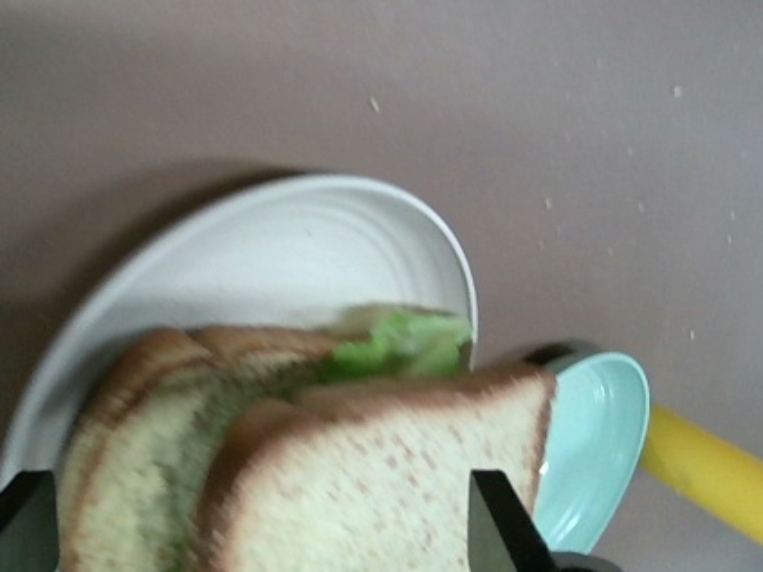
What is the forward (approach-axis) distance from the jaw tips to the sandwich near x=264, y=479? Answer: 30 millimetres
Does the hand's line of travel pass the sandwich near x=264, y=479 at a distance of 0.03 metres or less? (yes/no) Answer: Yes
